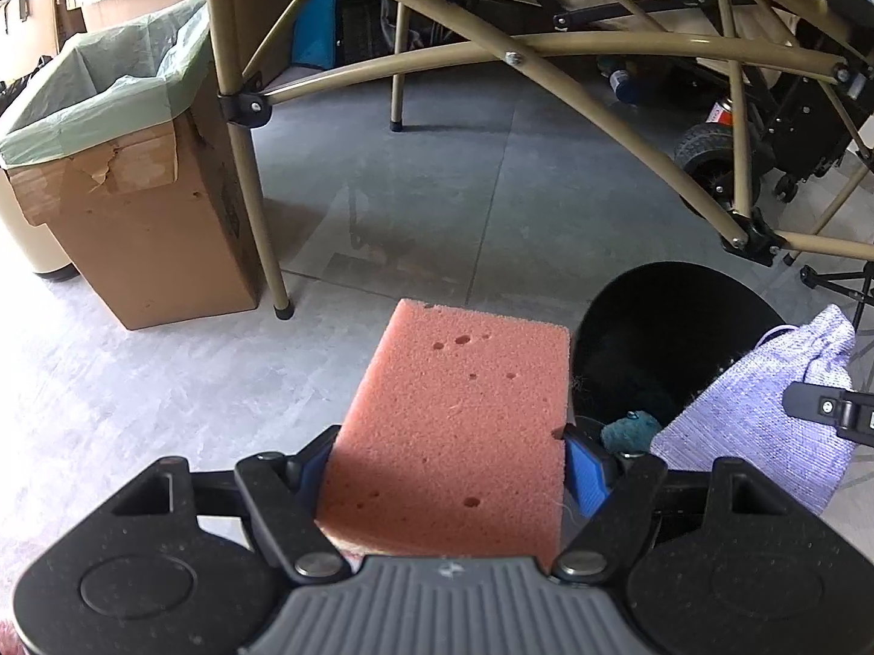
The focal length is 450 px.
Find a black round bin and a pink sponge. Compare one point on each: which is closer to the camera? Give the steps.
Black round bin: at (665, 325), depth ≈ 35.5 cm
Pink sponge: at (447, 459), depth ≈ 12.0 cm
Compare the depths: 12.0 < 35.5
Closer: pink sponge
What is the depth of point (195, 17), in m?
0.295
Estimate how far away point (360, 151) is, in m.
0.731
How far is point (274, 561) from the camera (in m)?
0.062
